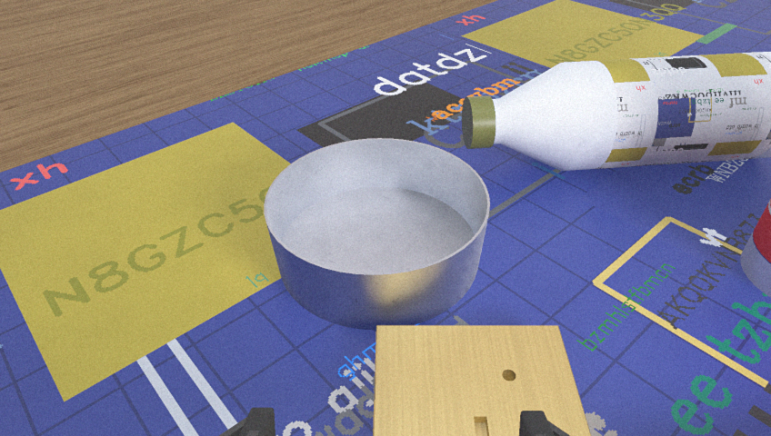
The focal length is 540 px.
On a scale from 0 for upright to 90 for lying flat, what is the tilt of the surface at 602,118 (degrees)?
Approximately 27 degrees.

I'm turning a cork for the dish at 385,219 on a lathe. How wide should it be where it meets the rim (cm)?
Approximately 10cm.

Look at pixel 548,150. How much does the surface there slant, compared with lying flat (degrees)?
Approximately 74 degrees.

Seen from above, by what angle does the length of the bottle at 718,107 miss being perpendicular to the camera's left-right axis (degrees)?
Approximately 86 degrees.

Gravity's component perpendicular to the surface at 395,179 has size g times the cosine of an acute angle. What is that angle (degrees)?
Approximately 87 degrees.

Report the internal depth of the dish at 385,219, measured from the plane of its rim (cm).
Approximately 3cm.

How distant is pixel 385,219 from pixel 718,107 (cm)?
Approximately 19cm.

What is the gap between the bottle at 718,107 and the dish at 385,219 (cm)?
Approximately 3cm.

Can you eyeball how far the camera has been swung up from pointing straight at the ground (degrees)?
Approximately 51 degrees.

